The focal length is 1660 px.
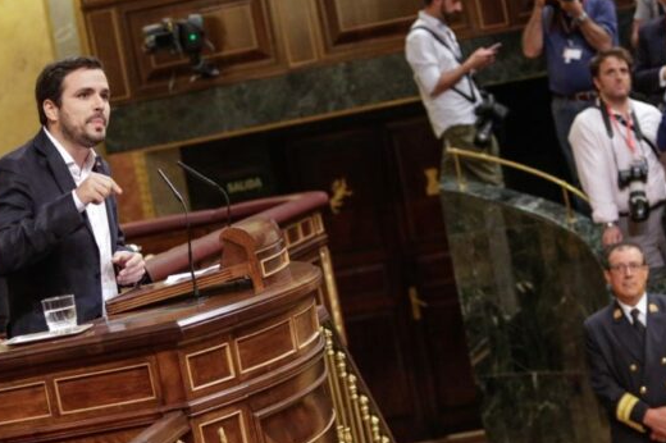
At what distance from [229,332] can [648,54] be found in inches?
168

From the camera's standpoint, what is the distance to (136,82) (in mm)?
8987

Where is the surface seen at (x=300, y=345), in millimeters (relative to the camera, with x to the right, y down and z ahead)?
(-73, 277, 3728)

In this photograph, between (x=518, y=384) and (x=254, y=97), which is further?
(x=254, y=97)

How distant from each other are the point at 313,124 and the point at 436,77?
2.38 meters

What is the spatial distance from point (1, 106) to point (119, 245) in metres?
6.12

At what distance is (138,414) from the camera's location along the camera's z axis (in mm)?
3302

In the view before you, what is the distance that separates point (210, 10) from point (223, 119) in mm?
584

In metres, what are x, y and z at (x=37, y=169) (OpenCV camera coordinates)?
(-0.66, -0.12, 3.73)

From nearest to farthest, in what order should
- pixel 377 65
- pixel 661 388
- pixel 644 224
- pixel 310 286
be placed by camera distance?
1. pixel 310 286
2. pixel 661 388
3. pixel 644 224
4. pixel 377 65

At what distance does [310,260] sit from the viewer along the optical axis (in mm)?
6919

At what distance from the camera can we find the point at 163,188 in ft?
31.0

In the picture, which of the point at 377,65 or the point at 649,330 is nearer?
the point at 649,330

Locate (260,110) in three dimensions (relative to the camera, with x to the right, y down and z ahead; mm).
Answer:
(-389, -595, 8948)

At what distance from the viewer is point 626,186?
22.1 feet

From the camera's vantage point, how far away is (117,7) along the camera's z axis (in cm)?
895

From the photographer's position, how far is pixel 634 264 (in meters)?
5.89

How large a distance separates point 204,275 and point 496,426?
163 inches

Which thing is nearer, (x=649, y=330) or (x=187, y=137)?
(x=649, y=330)

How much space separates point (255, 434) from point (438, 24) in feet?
15.1

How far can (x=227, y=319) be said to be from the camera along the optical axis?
11.2 feet

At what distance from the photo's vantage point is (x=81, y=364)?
332cm

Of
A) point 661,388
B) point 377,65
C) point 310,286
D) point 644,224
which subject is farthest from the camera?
point 377,65
